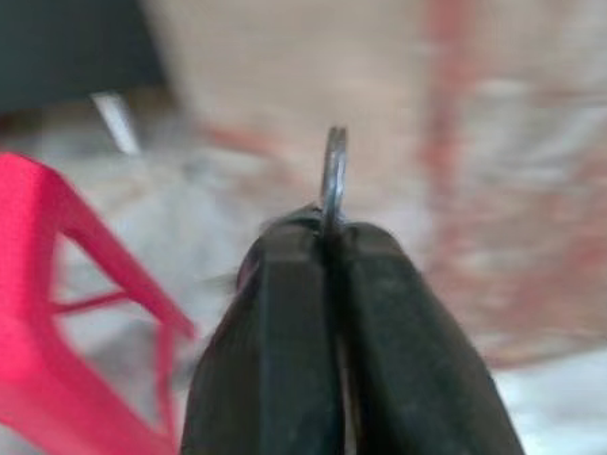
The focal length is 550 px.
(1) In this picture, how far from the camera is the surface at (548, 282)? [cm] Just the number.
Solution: 45.2
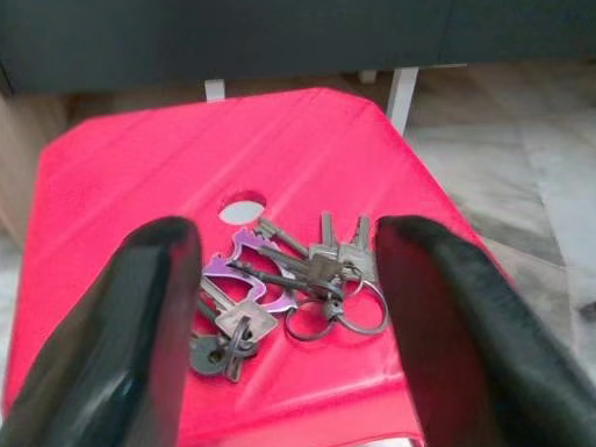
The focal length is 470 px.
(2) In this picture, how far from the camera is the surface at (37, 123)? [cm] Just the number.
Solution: 91.2
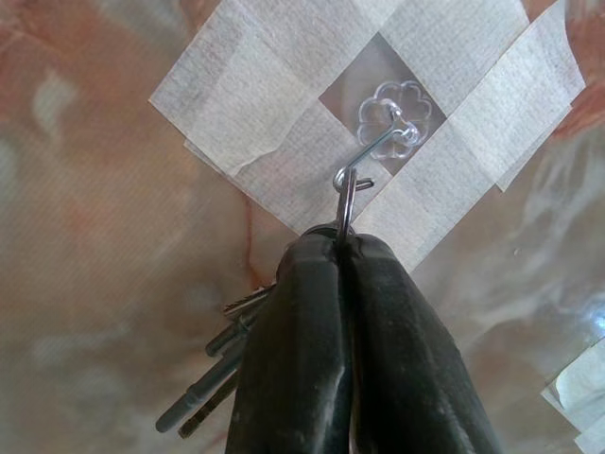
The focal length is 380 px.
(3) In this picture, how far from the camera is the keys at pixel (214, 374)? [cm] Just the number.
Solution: 11.5
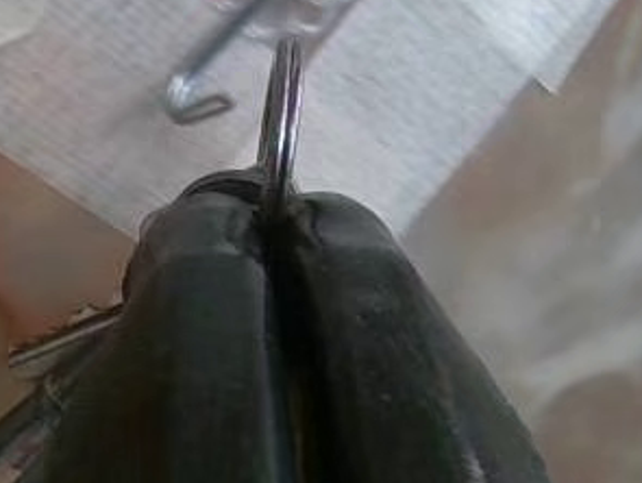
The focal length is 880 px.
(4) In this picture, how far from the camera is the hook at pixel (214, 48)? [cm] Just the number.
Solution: 12.3
